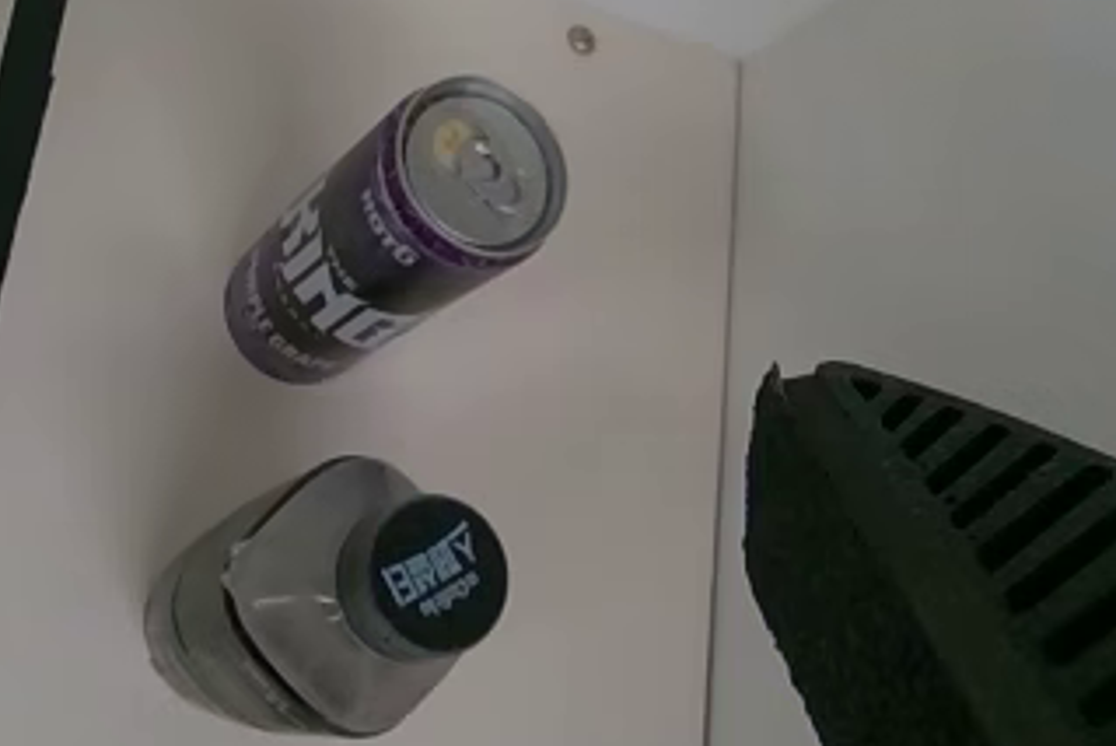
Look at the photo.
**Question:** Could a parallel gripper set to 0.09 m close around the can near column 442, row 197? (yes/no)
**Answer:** Yes.

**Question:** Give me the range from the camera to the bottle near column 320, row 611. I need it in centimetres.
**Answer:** 35.0 cm.

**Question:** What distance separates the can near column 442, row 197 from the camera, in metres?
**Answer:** 0.381 m.

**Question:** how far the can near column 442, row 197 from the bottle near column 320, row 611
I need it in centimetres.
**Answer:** 11.7 cm.

